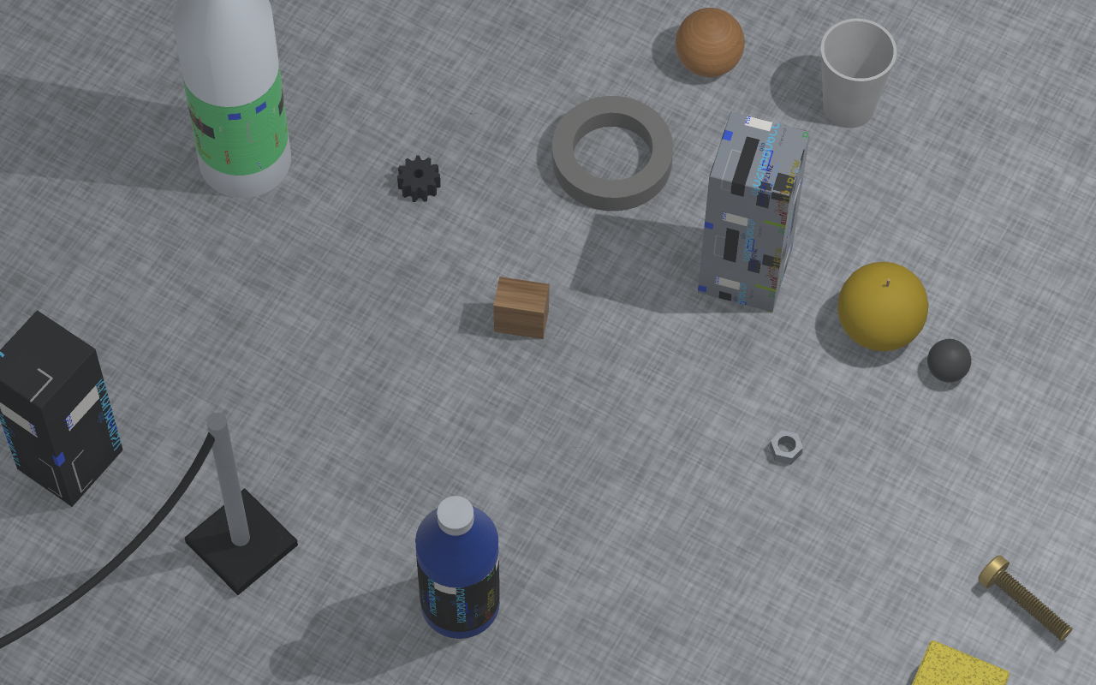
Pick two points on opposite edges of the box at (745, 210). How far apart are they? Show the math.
True size ≈ 8.4 cm
Endpoints: (706, 205), (796, 218)
Size in the image = √((796 − 706)² + (218 − 205)²) = 91 px
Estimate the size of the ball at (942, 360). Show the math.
True size ≈ 3.9 cm
Endpoints: (927, 360), (971, 360)
Size in the image = 971 − 927 = 44 px
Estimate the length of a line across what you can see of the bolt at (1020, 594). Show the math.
True size ≈ 9.1 cm
Endpoints: (986, 565), (1067, 635)
Size in the image = √((1067 − 986)² + (635 − 565)²) = 107 px
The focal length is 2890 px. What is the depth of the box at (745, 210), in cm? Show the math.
Distance from the camera = focal length × true size ÷ size in the image = 2890 × 8.4 ÷ 91 = 266.8 cm
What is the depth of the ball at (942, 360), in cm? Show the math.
Distance from the camera = focal length × true size ÷ size in the image = 2890 × 3.9 ÷ 44 = 256.2 cm
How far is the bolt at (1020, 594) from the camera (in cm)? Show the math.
Distance from the camera = focal length × true size ÷ size in the image = 2890 × 9.1 ÷ 107 = 245.8 cm
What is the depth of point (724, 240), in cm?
259.4
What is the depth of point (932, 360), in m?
2.62
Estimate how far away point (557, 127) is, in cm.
274.7
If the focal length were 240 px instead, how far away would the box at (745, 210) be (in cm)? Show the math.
Distance from the camera = focal length × true size ÷ size in the image = 240 × 8.4 ÷ 91 = 22.2 cm
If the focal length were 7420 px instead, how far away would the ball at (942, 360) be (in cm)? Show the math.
Distance from the camera = focal length × true size ÷ size in the image = 7420 × 3.9 ÷ 44 = 657.7 cm
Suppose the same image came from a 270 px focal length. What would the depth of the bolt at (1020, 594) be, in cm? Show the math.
Distance from the camera = focal length × true size ÷ size in the image = 270 × 9.1 ÷ 107 = 23.0 cm
